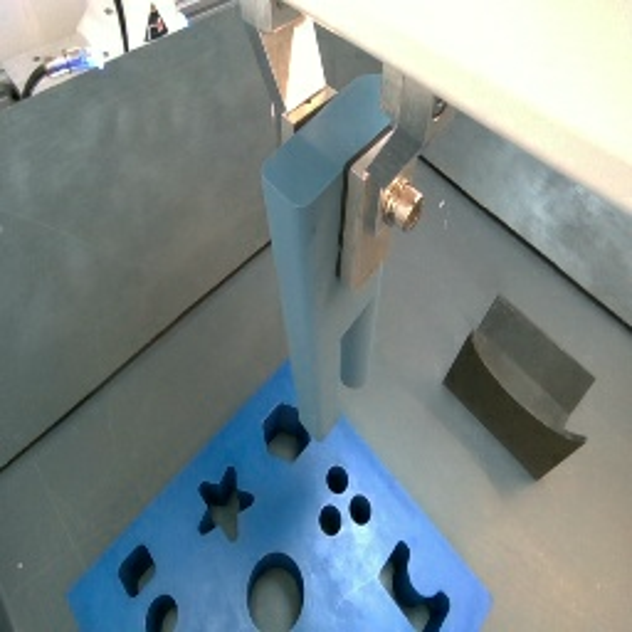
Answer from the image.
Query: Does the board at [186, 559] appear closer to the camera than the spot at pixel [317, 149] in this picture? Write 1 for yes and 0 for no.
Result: 0
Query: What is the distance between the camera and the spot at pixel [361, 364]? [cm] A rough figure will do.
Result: ~24 cm
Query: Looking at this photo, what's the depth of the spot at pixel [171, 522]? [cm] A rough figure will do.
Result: ~30 cm
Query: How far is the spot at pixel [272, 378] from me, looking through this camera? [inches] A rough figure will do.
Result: ~15 in
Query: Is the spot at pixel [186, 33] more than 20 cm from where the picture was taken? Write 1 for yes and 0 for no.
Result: 1
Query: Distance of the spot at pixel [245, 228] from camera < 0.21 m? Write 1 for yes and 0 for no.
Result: 0
